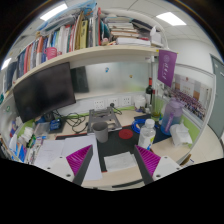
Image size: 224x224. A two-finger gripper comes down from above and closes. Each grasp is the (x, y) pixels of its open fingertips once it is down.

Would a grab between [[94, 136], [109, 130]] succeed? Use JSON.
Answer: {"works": true}

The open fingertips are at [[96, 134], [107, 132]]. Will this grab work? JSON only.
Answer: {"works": false, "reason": "too_narrow"}

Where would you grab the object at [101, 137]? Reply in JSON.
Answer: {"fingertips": [[93, 135], [109, 132]]}

